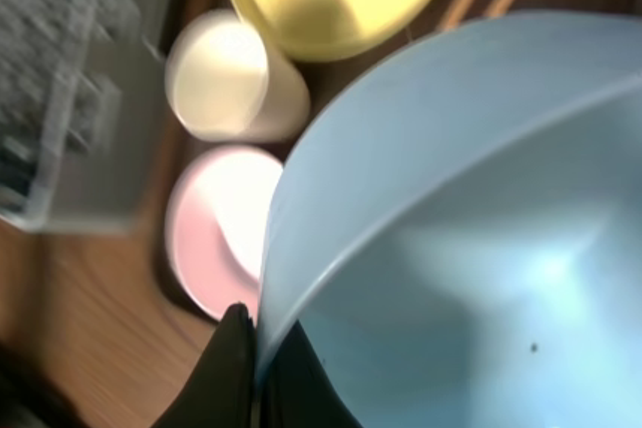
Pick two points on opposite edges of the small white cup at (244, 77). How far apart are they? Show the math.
Real size ~ 7.6 cm
Edges: (190, 132), (274, 48)
Size in pixels = sqrt((274 - 190)**2 + (132 - 48)**2) = 119 px
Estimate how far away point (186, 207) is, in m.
0.37
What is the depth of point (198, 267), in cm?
36.9
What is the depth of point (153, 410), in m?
0.43
